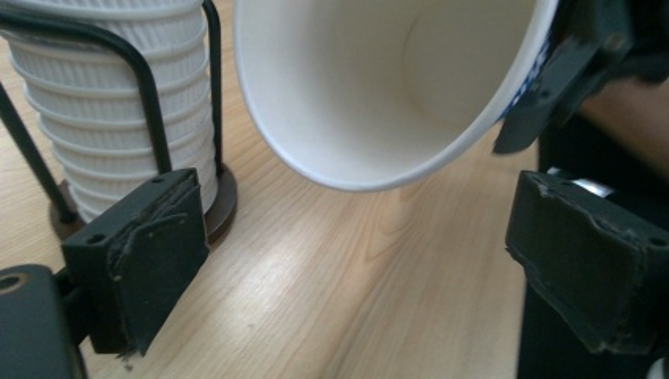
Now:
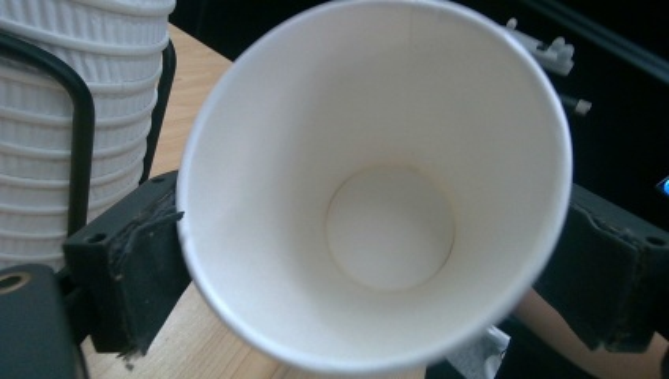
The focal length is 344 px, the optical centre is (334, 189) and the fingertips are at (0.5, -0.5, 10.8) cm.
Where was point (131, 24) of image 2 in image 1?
out of view
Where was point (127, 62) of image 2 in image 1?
[170, 23]
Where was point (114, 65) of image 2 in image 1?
[160, 29]
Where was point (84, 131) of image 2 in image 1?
[150, 99]
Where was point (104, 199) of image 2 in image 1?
[185, 161]
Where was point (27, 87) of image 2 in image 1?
[97, 66]
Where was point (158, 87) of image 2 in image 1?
[208, 46]
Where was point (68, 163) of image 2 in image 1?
[146, 131]
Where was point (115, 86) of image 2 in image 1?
[166, 49]
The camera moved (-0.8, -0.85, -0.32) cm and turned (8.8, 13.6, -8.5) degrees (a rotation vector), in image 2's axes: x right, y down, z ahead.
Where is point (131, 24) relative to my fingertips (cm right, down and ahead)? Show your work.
Match in image 1: out of view, so can't triangulate
Depth by eye: about 12.2 cm
Right of the camera = (x - centre x) * depth / focal length = (131 - 334) * 12.2 / 344 = -7.2 cm
Down from the camera = (y - centre y) * depth / focal length = (24 - 189) * 12.2 / 344 = -5.9 cm
From the fingertips = (right, down, depth) - fingertips = (-7.2, -5.9, 12.2) - (0.5, -0.5, 10.8) = (-7.7, -5.4, 1.4) cm
Is that point where the fingertips would close? no
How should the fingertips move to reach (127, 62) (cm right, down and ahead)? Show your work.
Match in image 1: (170, 23)
Lens distortion: small
With the camera's turn undone = (170, 23) rotated by (-8.8, -13.6, 8.5) degrees = (98, 36)
Parallax in x = 98 - 127 = -29 px
Pixels from centre = 98 - 334 = -236 px
Depth = (focal length * move right - pixels from centre * move ahead) / parallax = (344 * (-0.8) - (-236) * (-0.32)) / (-29) = (-275.2 - 75.52) / (-29) = -350.72 / (-29) = 12.1 cm
Right of the camera = (x - centre x) * depth / focal length = (127 - 334) * 12.1 / 344 = -7.3 cm
Down from the camera = (y - centre y) * depth / focal length = (62 - 189) * 12.1 / 344 = -4.5 cm
From the fingertips = (right, down, depth) - fingertips = (-7.3, -4.5, 12.1) - (0.5, -0.5, 10.8) = (-7.8, -4.0, 1.3) cm
Is that point where the fingertips would close? no
